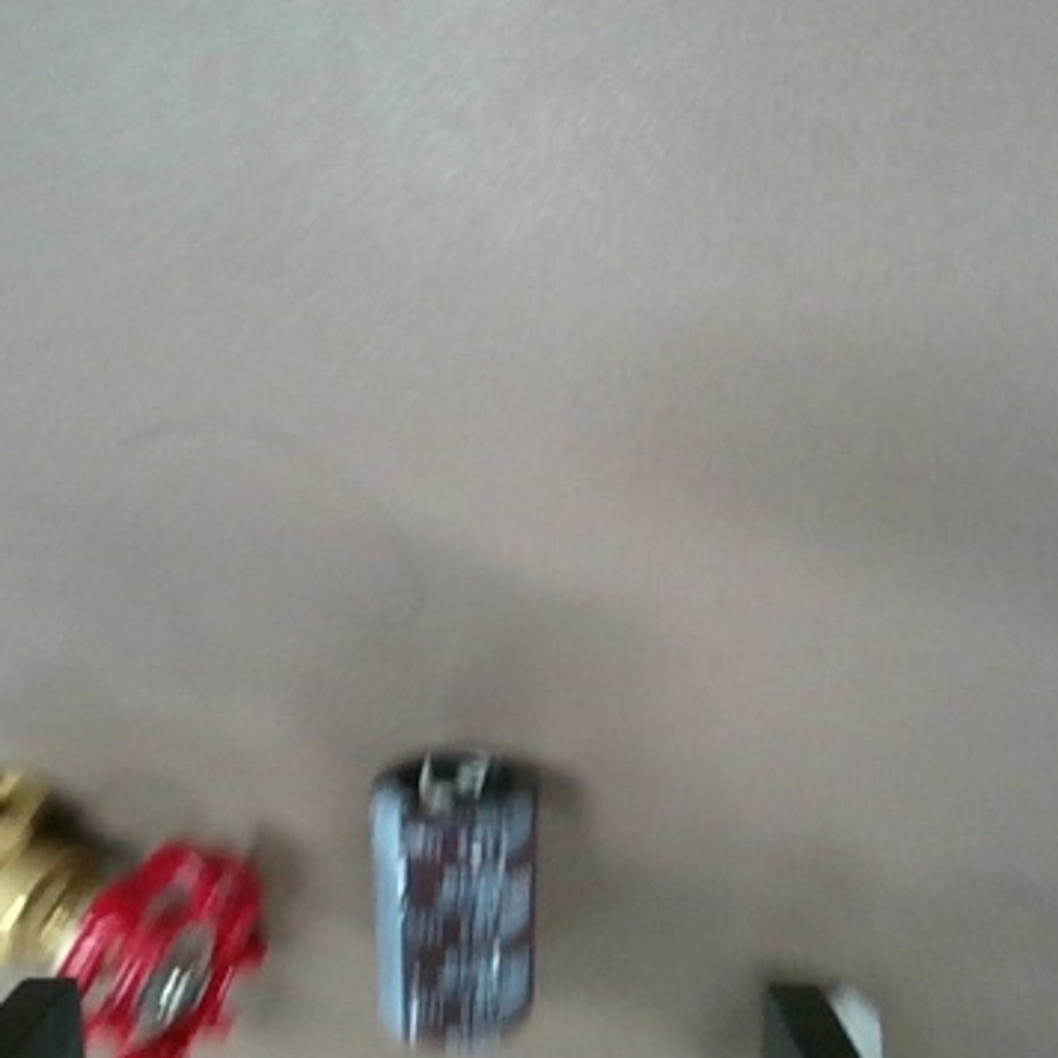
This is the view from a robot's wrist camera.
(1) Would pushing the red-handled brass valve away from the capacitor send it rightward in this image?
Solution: no
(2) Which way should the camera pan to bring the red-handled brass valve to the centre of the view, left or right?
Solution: left
